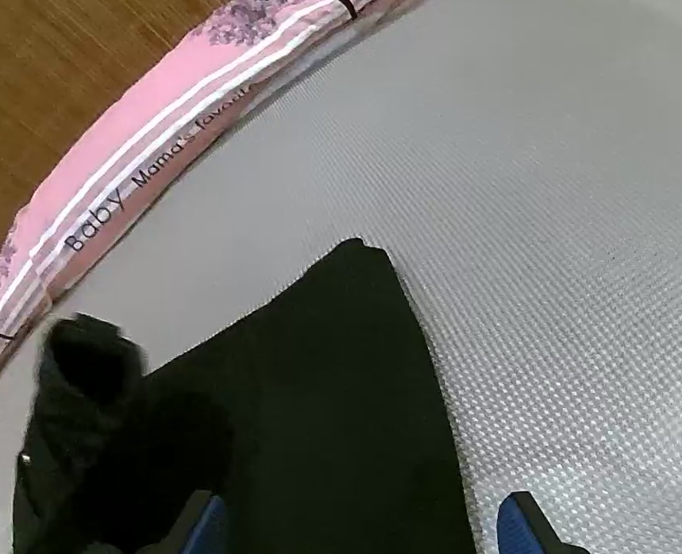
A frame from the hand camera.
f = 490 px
**Range to the bed at (681,310)?**
Roughly 0.159 m

**how far is the surface at (146,32) from the surface at (655,544) in real life**
Roughly 0.704 m

**What's the depth of the surface at (524,76) in this frame?**
Roughly 0.300 m

**What's the 3D distance the surface at (524,76) to the bed at (681,310)?**
Roughly 0.205 m

**How far is the surface at (292,472) located from the surface at (552,411)?**
Roughly 0.114 m

**Let me check the distance from the surface at (299,121) to the surface at (672,21).**
Roughly 0.324 m

